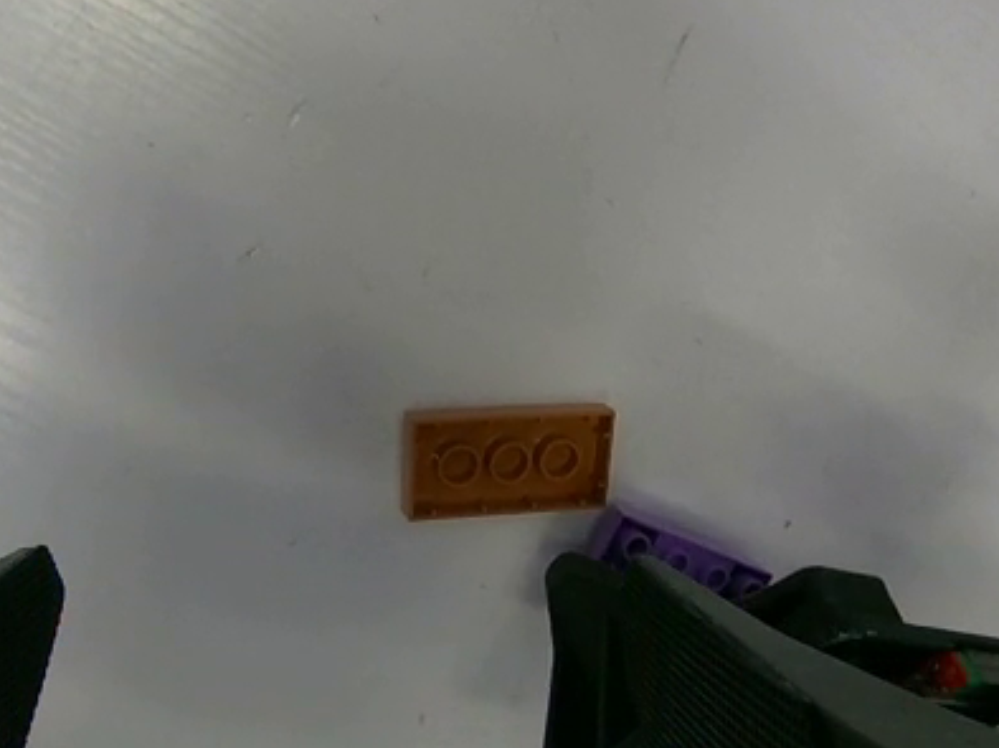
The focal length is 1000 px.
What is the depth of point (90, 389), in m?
0.27
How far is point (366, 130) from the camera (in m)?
0.27
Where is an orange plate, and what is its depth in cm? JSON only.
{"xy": [498, 457], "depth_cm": 29.6}
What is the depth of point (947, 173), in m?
0.31
